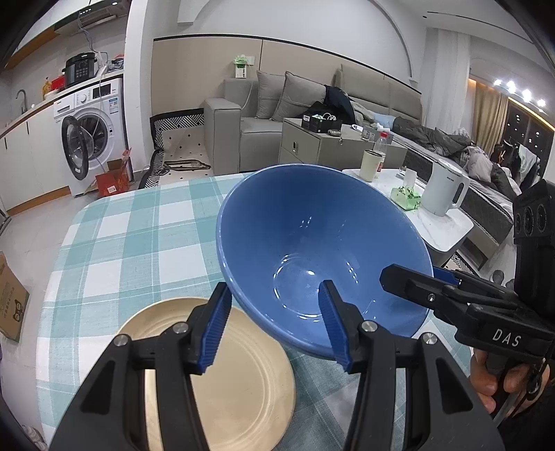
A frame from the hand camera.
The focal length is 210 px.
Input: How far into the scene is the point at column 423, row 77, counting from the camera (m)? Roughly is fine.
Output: 2.2 m
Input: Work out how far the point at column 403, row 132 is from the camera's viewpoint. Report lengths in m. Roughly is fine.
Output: 1.7 m
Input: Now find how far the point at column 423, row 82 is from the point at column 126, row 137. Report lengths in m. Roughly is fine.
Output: 4.1 m
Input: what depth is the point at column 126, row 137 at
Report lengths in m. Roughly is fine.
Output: 1.2 m
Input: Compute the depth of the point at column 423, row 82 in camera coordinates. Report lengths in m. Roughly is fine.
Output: 2.2 m
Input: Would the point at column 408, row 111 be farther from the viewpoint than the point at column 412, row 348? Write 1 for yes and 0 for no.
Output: 1
